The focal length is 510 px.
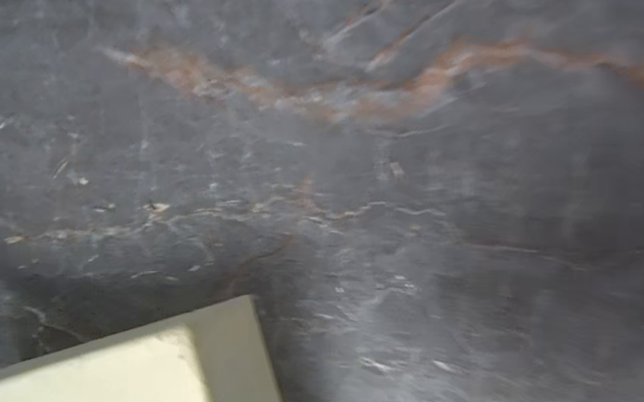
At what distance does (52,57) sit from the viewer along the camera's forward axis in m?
0.18

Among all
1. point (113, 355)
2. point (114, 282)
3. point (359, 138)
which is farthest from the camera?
point (114, 282)

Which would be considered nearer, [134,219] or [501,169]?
[501,169]

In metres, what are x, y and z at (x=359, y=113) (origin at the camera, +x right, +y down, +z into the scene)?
(0.013, -0.024, 0.156)

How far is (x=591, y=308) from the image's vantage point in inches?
5.38

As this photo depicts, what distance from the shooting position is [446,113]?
0.15 metres

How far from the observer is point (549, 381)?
14.0 cm

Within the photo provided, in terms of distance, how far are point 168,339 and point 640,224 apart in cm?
13.0

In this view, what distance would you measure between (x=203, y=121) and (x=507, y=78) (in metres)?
0.09

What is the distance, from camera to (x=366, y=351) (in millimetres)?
155

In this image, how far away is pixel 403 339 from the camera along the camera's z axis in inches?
5.99

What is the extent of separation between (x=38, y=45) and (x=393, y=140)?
11.2 centimetres

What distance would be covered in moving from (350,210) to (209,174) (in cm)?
4.4

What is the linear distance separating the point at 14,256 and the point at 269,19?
0.11 m

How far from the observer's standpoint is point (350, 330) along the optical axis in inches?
6.17

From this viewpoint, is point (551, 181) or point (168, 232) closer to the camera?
point (551, 181)

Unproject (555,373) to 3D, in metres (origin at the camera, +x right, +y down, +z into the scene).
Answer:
(0.070, 0.048, 0.139)

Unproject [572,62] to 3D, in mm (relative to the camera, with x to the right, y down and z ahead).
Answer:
(72, -37, 139)

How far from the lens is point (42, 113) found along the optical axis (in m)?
0.18

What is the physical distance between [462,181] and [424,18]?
0.04m

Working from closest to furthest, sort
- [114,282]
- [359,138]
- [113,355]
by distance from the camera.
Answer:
[113,355] → [359,138] → [114,282]

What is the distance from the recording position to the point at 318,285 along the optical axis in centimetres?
15.9

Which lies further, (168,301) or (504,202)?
(168,301)
